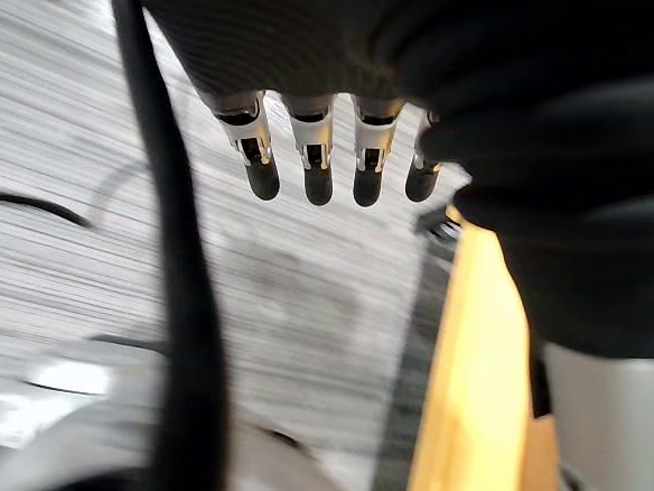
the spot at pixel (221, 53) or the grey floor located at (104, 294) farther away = grey floor located at (104, 294)
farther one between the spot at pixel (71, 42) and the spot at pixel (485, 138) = spot at pixel (71, 42)
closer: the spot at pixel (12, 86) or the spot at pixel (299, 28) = spot at pixel (299, 28)
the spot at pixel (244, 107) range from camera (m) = 0.111
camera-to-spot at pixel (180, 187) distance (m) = 0.098
